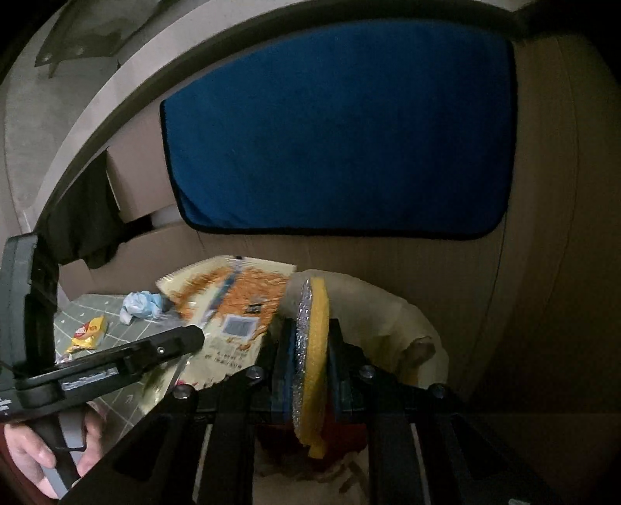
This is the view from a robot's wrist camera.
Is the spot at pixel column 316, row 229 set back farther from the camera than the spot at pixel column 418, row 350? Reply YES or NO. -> YES.
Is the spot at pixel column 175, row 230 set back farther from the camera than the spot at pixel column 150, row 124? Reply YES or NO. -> YES.
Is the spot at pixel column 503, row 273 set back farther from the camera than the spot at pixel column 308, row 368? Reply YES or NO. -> YES.
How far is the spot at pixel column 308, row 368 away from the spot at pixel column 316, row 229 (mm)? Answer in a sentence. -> The 3D distance between the spot at pixel column 308, row 368 and the spot at pixel column 316, row 229 comes to 174mm.
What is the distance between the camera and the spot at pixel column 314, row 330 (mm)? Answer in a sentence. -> The spot at pixel column 314, row 330 appears at a camera distance of 97mm.
